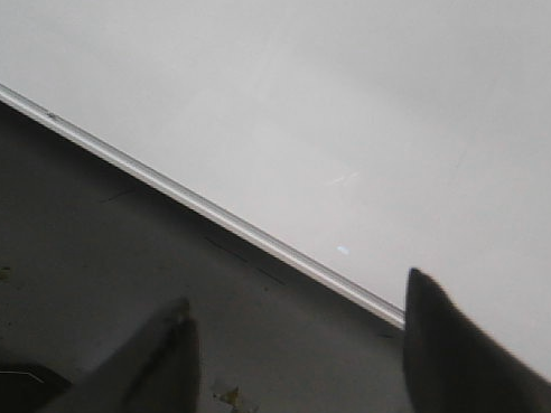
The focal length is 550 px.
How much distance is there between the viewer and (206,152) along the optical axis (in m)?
0.477

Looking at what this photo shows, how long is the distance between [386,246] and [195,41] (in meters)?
0.225

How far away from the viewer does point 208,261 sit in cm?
120.3

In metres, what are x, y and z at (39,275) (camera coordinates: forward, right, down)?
(1.163, -0.483, 0.141)

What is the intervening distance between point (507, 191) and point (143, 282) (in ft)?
3.011

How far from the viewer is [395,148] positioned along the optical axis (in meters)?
0.408

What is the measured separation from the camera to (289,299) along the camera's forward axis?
46.51 inches

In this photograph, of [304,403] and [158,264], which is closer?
[304,403]

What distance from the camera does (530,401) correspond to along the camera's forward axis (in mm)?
72

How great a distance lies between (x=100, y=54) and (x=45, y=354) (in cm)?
80.2

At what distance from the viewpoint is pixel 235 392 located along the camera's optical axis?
1.102m

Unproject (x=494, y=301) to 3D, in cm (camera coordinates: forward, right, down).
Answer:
(43.5, 17.3, 7.5)

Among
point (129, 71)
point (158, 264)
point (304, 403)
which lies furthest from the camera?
point (158, 264)

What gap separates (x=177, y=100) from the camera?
465mm

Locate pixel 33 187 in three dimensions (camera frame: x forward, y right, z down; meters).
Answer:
(1.239, -0.533, -0.043)

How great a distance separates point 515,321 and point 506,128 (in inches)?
6.34

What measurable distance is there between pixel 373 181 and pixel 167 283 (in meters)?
0.830

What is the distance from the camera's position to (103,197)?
1.243 m

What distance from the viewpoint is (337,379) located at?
1124 millimetres

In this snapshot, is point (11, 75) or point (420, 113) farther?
point (11, 75)

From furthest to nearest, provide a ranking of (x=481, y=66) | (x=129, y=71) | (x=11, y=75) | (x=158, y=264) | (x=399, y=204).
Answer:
(x=158, y=264)
(x=11, y=75)
(x=129, y=71)
(x=399, y=204)
(x=481, y=66)

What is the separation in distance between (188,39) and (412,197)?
0.704ft

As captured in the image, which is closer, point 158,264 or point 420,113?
point 420,113
